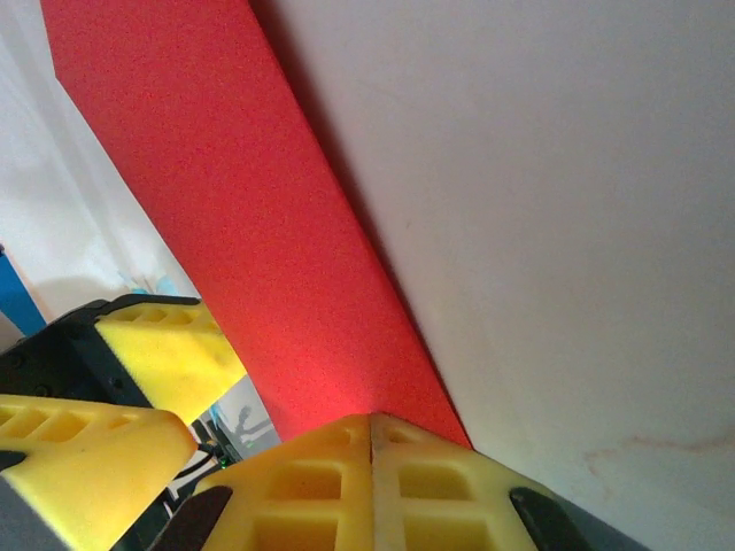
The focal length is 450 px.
[INFO] measured depth of the spot at <190, 106> (centimeters): 8.9
[INFO] lens-to-spot at <165, 52> distance (centimeters): 8.5
[INFO] straight-line distance the spot at <190, 106> to the spot at <505, 393> (centimeters): 7.8
[INFO] d(the spot at <202, 110>, the spot at <402, 344>) (centimeters): 5.8
[INFO] the spot at <202, 110> camera range (centimeters): 8.6
[INFO] range offset the spot at <211, 276> behind the spot at <402, 344> (centimeters): 5.4
